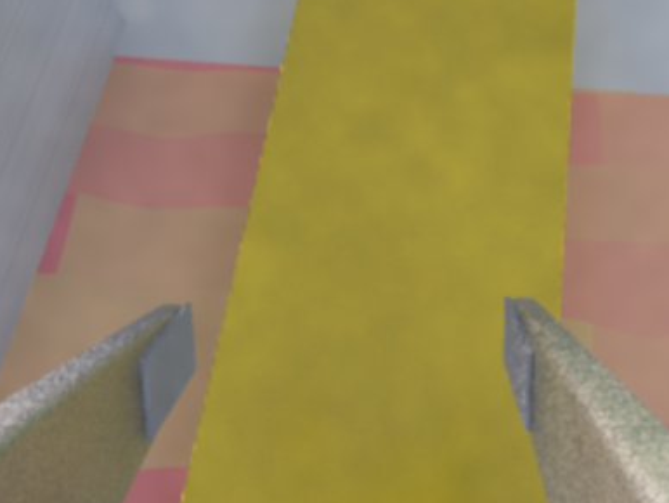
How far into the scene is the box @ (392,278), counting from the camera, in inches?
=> Approximately 9.7 inches
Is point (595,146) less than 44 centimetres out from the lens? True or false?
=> True
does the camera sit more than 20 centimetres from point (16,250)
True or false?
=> True
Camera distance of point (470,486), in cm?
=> Approximately 22.5 centimetres
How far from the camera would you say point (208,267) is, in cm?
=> Approximately 28.3 centimetres
